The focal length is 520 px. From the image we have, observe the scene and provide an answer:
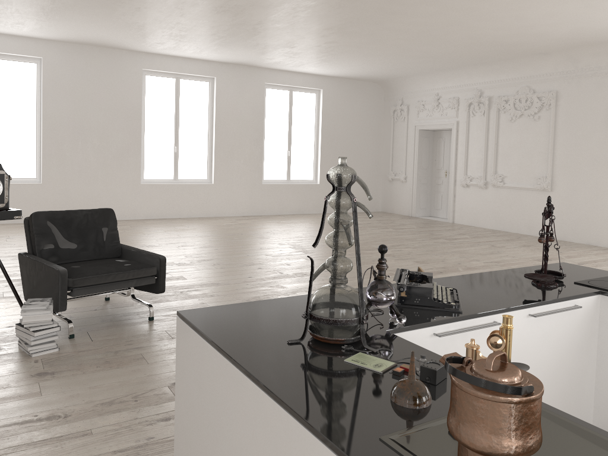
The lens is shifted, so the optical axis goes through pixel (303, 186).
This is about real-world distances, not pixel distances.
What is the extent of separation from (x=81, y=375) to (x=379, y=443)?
3010 mm

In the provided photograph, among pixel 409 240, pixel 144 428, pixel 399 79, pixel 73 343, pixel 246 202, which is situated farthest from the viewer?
pixel 399 79

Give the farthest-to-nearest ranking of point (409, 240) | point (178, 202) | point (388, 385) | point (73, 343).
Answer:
point (178, 202), point (409, 240), point (73, 343), point (388, 385)

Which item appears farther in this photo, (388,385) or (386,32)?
(386,32)

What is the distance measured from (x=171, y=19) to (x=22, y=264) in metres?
5.54

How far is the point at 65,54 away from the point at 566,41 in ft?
32.8

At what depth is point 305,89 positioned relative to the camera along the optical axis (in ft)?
47.3

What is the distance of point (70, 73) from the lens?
1120cm

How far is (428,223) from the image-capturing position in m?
13.1

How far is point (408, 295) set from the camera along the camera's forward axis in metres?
2.33

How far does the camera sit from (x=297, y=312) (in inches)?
86.5

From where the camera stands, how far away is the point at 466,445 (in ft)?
3.18

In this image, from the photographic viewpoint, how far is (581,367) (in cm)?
270

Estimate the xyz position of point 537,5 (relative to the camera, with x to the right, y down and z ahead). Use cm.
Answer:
(333, -258, 749)

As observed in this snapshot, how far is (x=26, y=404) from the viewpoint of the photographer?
3.15 metres

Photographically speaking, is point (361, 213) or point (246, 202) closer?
point (246, 202)

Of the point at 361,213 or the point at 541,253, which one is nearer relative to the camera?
the point at 541,253

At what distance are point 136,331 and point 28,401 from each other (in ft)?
4.43

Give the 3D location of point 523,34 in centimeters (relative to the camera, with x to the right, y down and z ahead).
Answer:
(385, -266, 922)

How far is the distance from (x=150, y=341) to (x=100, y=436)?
1.47 m

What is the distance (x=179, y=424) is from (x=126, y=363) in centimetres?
189

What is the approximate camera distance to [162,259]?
189 inches

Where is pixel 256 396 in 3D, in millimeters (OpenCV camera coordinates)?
(-139, 611, 1525)
